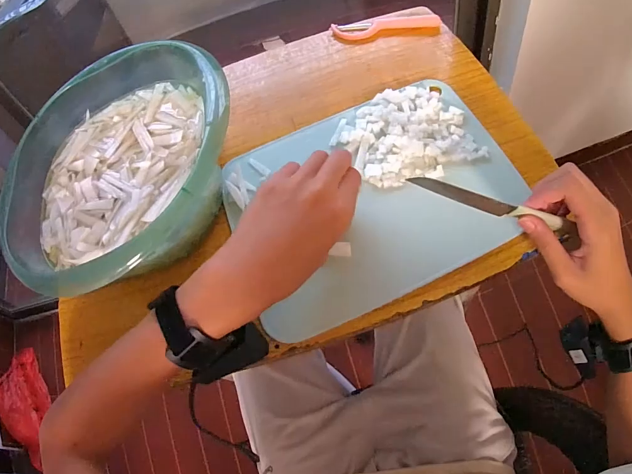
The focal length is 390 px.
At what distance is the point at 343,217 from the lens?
0.986ft

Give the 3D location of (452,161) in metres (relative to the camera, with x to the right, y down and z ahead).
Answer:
(0.140, -0.075, 0.376)

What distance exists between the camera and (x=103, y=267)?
0.294 m

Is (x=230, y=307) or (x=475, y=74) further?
(x=475, y=74)

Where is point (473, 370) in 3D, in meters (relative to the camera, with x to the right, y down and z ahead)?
(0.230, 0.203, 0.521)

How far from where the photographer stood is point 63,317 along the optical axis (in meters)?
0.392

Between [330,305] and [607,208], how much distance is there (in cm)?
25.8

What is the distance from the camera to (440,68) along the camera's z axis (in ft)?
1.436

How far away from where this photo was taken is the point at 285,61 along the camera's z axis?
0.487 metres

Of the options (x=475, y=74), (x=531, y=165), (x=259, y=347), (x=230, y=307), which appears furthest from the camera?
(x=475, y=74)

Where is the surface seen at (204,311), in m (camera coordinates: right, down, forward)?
(-0.081, 0.055, 0.273)

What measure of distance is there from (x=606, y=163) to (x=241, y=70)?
1401 millimetres

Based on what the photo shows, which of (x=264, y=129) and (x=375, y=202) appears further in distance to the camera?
(x=264, y=129)

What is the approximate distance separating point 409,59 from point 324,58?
0.372 ft

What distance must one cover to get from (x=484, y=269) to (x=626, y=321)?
0.488 feet

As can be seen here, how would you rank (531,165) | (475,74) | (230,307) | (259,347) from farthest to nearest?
1. (475,74)
2. (531,165)
3. (259,347)
4. (230,307)

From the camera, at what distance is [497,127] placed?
1.264ft

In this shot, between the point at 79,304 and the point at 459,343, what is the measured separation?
1.714ft

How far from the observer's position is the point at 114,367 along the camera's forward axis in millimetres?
278

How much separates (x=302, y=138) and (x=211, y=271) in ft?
0.696

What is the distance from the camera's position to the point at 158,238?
0.313 meters

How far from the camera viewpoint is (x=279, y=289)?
290 millimetres

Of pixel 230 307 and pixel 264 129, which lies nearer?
pixel 230 307
